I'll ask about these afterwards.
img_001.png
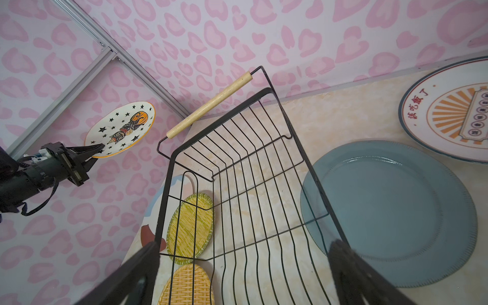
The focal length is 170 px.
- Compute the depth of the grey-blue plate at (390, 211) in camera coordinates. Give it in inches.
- Roughly 10.9 inches.
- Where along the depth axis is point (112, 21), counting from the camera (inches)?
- Roughly 22.5 inches.
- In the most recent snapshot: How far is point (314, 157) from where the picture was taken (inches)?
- Roughly 15.7 inches.
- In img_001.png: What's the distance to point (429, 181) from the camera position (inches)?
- Roughly 10.2 inches.
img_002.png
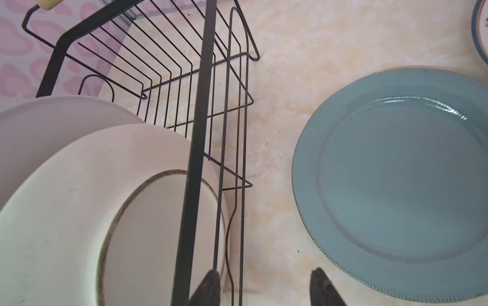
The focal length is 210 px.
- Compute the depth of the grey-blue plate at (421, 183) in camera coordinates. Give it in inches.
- Roughly 8.0 inches.
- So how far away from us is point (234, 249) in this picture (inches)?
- Roughly 11.3 inches.
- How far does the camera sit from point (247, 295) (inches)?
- Roughly 10.2 inches.
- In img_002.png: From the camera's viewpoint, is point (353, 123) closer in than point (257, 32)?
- Yes.
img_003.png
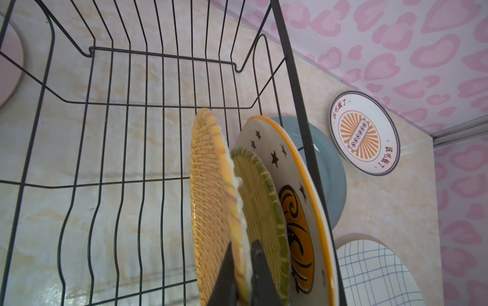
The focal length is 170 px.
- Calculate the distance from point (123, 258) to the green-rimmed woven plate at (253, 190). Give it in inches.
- Roughly 8.3 inches.
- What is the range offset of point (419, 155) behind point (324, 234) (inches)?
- Roughly 14.8 inches.
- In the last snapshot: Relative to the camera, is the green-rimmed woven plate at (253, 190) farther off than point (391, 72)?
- No.
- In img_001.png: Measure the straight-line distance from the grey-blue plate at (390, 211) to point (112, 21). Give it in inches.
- Roughly 35.1 inches.
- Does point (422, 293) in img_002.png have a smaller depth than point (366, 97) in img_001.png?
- Yes.
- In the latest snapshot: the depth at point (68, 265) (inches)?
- Roughly 8.5 inches.
